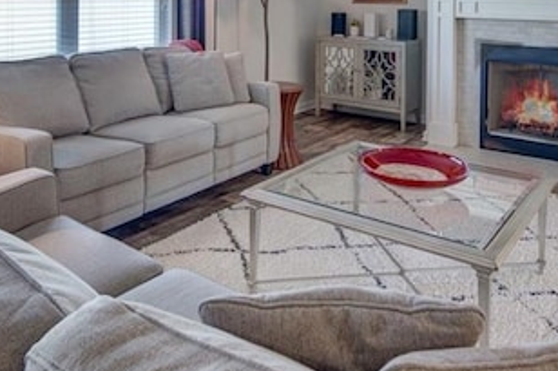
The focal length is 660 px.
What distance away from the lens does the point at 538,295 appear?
111 inches

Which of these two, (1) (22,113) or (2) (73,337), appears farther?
(1) (22,113)

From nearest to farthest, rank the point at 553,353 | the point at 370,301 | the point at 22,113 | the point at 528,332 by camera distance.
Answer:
the point at 553,353
the point at 370,301
the point at 528,332
the point at 22,113

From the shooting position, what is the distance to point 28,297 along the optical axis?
3.24ft

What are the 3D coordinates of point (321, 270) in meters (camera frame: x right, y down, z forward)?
(0.20, 0.40, 3.12)

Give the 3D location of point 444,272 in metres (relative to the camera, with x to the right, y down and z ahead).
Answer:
(0.77, 0.40, 3.08)

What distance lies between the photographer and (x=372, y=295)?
37.2 inches

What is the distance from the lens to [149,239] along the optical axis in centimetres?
347

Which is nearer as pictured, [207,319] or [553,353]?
[553,353]

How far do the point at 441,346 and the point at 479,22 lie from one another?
4.87m

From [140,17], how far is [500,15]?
2.78 meters

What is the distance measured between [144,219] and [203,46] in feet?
6.08

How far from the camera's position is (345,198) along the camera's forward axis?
109 inches

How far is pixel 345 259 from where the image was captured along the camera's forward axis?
127 inches

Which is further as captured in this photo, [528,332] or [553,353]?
[528,332]

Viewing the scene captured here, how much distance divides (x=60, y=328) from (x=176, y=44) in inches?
161

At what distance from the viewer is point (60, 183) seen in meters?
3.10

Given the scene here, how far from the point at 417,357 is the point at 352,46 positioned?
590 cm

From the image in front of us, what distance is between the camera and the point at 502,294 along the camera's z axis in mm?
2847

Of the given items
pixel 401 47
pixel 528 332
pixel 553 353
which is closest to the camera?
pixel 553 353

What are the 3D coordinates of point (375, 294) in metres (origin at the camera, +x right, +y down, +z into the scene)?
(0.14, 0.16, 0.96)

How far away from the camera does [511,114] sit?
17.7 ft

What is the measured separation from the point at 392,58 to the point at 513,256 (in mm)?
3338
